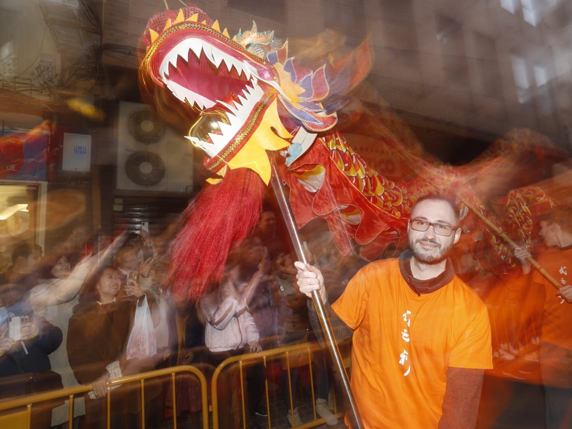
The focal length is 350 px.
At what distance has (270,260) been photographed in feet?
9.14

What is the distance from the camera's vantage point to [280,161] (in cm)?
137

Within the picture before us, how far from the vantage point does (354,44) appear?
1.78 metres

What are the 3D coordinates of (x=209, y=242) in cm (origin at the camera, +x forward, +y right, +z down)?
(128, -28, 10)

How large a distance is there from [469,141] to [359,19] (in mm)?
1053

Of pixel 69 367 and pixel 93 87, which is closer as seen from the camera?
pixel 69 367

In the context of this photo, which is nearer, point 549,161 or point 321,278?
point 321,278

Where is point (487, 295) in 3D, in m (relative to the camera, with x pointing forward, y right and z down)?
(2.60, 1.55, 0.62)

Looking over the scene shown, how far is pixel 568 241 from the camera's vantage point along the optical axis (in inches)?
80.2

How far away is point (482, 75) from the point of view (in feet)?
6.30

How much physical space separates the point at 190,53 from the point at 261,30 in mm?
880

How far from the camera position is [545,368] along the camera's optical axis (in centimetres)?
200

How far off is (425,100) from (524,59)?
0.59 meters

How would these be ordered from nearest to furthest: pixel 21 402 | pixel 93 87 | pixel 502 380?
pixel 21 402, pixel 502 380, pixel 93 87

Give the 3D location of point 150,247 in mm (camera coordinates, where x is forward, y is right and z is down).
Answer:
(2890, -1106, 269)

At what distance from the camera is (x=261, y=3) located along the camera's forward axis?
74.5 inches

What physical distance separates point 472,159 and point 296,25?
133 centimetres

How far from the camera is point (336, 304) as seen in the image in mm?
1487

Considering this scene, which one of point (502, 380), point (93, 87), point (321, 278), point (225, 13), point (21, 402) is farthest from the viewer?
point (93, 87)

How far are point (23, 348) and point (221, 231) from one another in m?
1.54

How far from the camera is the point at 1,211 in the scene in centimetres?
422

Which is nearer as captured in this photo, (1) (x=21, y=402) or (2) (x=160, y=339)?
(1) (x=21, y=402)

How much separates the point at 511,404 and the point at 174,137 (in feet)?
14.7
